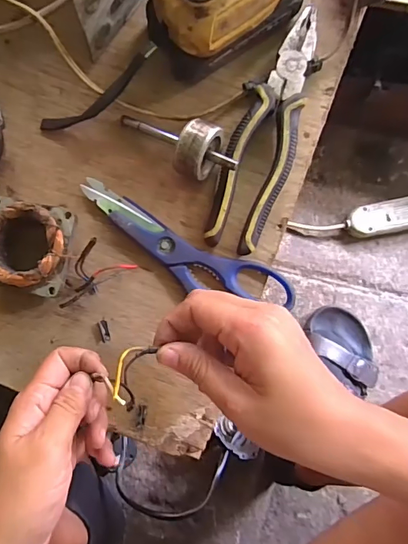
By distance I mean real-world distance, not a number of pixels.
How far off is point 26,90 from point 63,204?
0.111 metres

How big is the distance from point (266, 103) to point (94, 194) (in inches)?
6.10

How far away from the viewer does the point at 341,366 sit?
653 mm

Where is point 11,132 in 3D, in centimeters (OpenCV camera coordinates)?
(-17.8, -12.8, 36.0)

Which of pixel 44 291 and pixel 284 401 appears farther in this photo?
pixel 44 291

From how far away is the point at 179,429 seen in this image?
356mm

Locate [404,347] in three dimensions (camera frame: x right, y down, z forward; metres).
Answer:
(0.285, 0.114, 0.708)

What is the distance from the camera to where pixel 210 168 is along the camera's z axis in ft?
1.185

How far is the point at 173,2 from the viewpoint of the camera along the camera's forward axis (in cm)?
31.8

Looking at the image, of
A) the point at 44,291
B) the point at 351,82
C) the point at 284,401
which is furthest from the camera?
the point at 351,82

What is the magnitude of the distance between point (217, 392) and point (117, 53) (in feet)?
1.000

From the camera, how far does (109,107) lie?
361 millimetres

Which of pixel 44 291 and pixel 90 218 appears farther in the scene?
pixel 90 218

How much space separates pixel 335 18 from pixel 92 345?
0.342m

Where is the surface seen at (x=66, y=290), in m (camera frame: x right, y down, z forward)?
(-0.122, 0.017, 0.350)

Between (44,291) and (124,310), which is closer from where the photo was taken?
(44,291)

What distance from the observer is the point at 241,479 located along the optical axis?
2.198ft

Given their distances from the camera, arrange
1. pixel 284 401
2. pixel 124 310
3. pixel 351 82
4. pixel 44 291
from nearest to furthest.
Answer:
pixel 284 401
pixel 44 291
pixel 124 310
pixel 351 82

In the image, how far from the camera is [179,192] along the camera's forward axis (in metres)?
0.368

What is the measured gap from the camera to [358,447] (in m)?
0.236

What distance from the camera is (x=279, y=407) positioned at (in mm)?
234

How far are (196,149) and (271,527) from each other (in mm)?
606
